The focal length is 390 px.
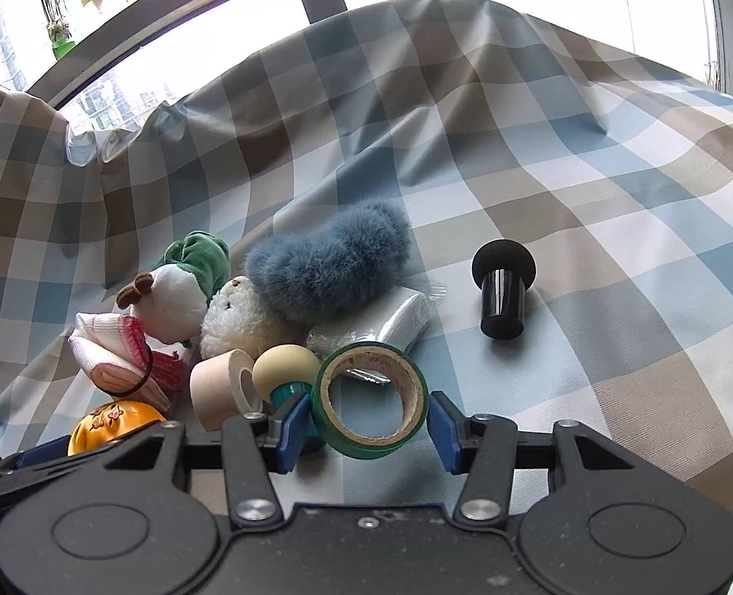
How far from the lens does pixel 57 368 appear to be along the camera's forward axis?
336 millimetres

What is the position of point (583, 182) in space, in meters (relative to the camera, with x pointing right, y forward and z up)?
(0.185, 0.281, 0.100)

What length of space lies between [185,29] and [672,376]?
902 millimetres

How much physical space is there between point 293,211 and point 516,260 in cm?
21.1

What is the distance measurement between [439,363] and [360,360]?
2.41 inches

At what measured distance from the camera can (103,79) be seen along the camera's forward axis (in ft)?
2.039

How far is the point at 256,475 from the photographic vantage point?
0.072 metres

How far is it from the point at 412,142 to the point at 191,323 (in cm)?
27.0

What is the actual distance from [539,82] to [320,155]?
0.264m

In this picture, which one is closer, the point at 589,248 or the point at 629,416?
the point at 629,416

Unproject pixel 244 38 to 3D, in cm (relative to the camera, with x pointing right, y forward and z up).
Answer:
(-24.1, 60.4, 51.1)

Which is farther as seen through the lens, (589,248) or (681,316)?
(589,248)

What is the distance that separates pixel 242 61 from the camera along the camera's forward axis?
1.361 ft

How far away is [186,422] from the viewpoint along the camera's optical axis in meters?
0.217

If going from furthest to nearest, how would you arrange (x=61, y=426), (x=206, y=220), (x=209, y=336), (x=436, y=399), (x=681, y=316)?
(x=206, y=220) → (x=61, y=426) → (x=209, y=336) → (x=681, y=316) → (x=436, y=399)

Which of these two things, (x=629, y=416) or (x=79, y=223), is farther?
(x=79, y=223)

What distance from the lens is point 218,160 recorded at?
1.451 ft

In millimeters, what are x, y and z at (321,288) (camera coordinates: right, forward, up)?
(-24, 201, 5)

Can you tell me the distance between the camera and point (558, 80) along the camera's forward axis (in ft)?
1.140

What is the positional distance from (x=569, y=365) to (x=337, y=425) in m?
0.115

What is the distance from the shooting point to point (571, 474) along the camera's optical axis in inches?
2.66

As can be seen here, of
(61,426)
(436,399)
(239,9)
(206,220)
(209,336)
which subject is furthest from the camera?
(239,9)

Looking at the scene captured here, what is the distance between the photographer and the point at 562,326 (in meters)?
0.185
